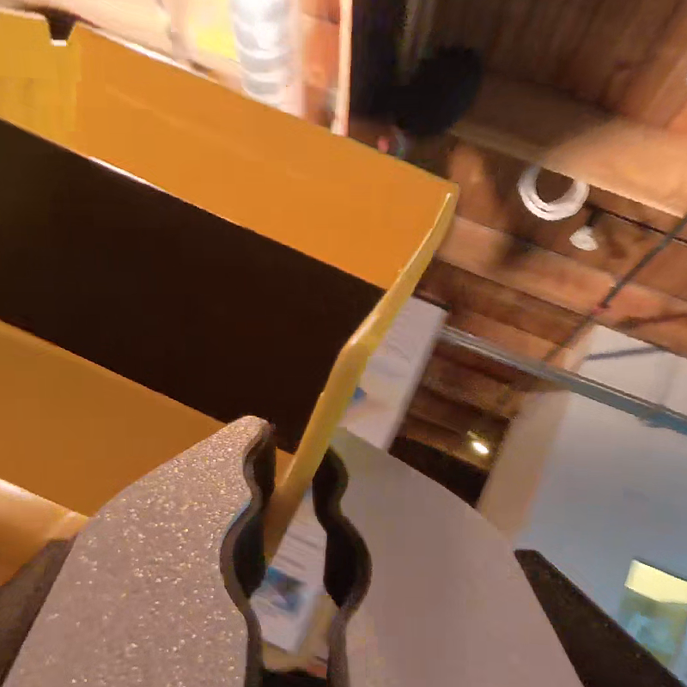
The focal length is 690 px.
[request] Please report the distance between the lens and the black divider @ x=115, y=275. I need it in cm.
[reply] 24.7 cm
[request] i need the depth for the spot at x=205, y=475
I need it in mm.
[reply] 105 mm
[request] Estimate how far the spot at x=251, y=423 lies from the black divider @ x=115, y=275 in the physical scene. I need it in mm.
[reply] 146 mm
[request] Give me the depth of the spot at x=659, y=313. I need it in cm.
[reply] 459.0 cm
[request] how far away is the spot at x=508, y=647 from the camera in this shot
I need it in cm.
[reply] 7.5 cm
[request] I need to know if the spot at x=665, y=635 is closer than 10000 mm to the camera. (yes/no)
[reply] yes
